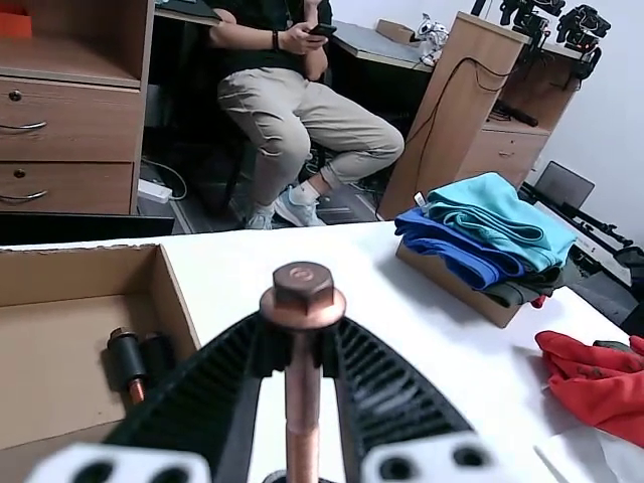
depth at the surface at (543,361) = 47.7 centimetres
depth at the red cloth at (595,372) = 39.9 centimetres
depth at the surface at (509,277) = 47.2 centimetres
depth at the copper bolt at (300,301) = 11.5 centimetres
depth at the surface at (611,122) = 241.8 centimetres
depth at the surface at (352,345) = 11.2 centimetres
